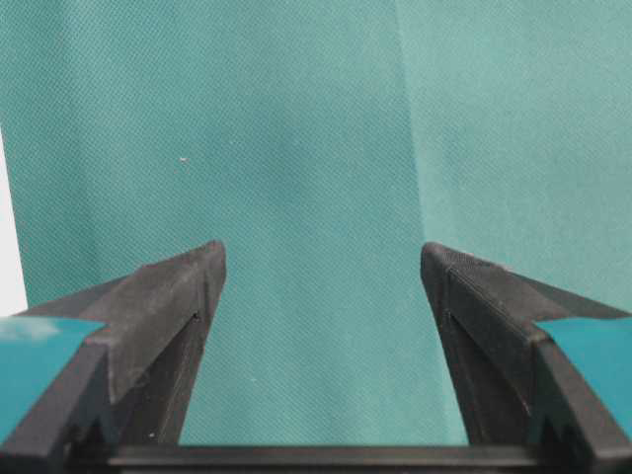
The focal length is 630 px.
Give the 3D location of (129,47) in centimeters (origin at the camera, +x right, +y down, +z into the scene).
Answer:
(-6.6, -6.9, 23.5)

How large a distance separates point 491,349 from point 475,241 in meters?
0.13

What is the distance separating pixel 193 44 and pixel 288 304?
104mm

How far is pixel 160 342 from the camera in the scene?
0.12 metres

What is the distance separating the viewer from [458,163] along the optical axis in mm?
235

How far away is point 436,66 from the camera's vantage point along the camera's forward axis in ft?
0.77

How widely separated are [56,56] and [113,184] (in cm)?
5.2

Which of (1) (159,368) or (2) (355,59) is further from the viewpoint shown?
(2) (355,59)

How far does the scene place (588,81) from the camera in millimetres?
233

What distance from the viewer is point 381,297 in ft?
0.78

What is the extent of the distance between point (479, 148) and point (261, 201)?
84mm

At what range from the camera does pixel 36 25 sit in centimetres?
23.4

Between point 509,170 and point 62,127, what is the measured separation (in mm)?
168

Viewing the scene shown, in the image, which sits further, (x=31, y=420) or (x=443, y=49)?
(x=443, y=49)

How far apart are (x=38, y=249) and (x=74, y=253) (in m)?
0.01

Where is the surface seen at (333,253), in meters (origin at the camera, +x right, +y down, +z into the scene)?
(0.010, 0.008, 0.236)

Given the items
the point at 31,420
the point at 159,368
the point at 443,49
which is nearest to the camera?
the point at 31,420

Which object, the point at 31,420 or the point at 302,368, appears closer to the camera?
the point at 31,420

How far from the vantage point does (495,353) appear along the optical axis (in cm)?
10.8

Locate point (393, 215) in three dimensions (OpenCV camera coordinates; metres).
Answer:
(0.033, -0.006, 0.235)

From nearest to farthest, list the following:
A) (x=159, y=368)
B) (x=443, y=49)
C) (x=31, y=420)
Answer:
(x=31, y=420)
(x=159, y=368)
(x=443, y=49)

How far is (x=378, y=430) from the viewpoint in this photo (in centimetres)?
23.7

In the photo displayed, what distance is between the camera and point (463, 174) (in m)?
0.23
